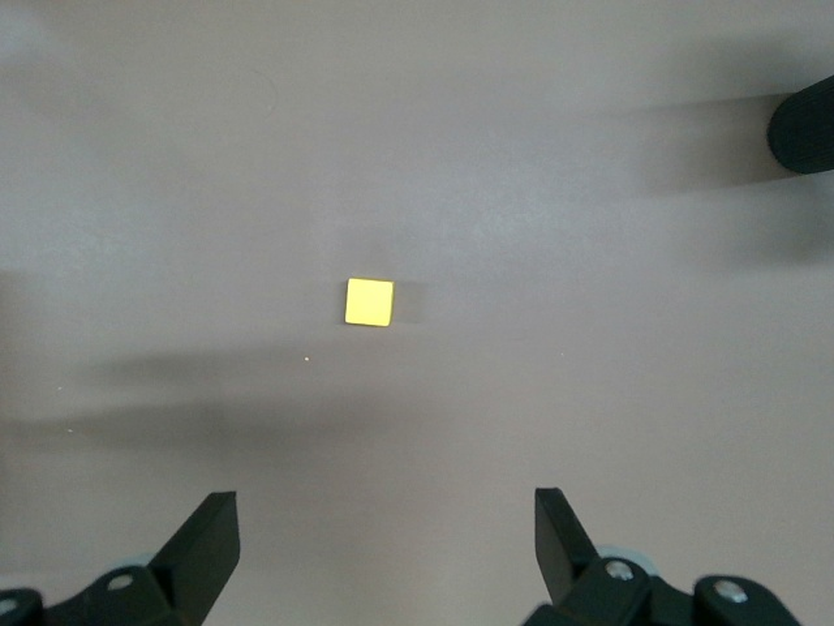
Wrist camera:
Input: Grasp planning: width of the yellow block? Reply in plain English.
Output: 4.8 cm wide.
